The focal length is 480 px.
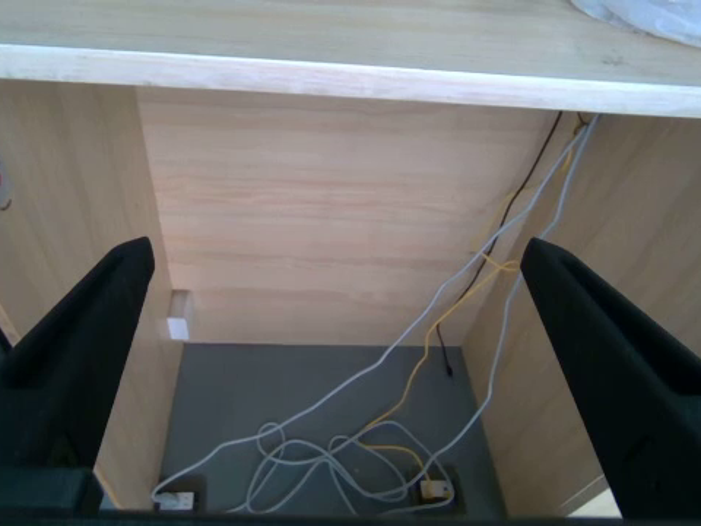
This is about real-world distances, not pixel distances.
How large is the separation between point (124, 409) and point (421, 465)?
59.6 cm

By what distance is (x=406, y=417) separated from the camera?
1.024 metres

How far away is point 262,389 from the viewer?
39.99 inches

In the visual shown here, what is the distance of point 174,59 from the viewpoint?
0.703ft

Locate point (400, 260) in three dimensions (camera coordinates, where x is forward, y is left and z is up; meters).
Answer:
(0.944, -0.093, 0.002)

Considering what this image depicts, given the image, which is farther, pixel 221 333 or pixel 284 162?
pixel 221 333

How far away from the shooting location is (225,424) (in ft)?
3.134

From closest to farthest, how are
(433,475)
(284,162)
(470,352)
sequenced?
1. (284,162)
2. (433,475)
3. (470,352)

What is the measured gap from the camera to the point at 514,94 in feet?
0.823

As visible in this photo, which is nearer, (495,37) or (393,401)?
(495,37)

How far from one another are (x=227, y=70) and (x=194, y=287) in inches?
30.23

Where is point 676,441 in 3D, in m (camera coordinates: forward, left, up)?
(0.083, -0.053, -0.029)

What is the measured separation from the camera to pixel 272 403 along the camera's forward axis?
3.274 ft

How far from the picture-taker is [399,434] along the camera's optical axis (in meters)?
0.999

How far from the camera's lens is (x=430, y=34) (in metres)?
0.265

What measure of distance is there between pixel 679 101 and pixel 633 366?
0.230m

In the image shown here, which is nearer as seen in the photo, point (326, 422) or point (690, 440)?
point (690, 440)

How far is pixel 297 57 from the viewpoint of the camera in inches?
8.97

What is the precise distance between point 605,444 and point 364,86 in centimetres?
18.6

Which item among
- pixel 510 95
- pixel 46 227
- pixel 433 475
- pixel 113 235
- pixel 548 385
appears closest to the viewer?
pixel 510 95

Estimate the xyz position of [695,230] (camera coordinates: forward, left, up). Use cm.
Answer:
(57.1, -38.0, 3.6)

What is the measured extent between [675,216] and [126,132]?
0.681 metres

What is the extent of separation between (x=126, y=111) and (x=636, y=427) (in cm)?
65.0
